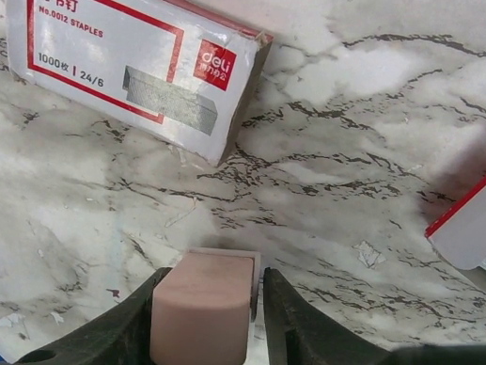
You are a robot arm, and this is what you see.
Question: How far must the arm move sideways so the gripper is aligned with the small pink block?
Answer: Left: 4 millimetres.

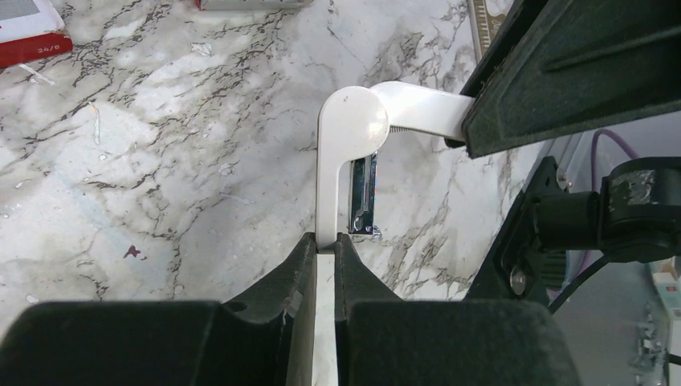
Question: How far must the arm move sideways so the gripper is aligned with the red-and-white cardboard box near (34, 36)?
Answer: Left: 116 millimetres.

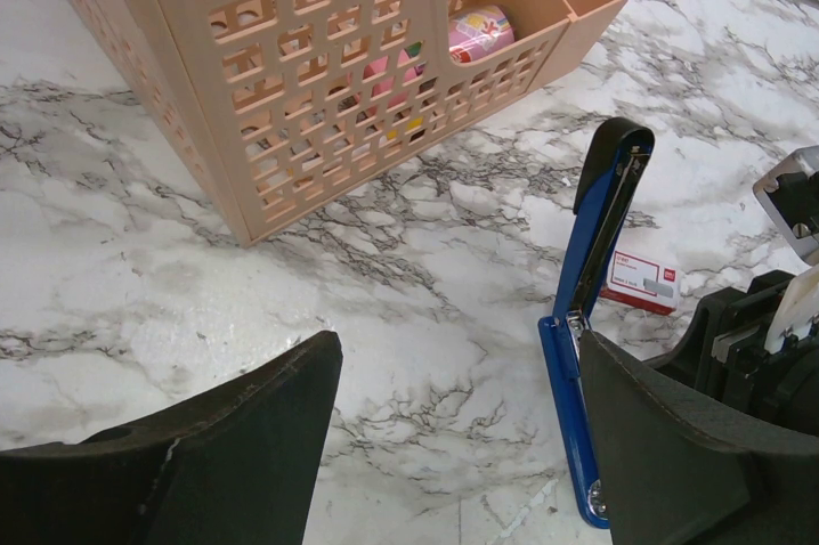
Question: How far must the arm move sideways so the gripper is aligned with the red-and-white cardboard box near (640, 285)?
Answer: Right: 132 millimetres.

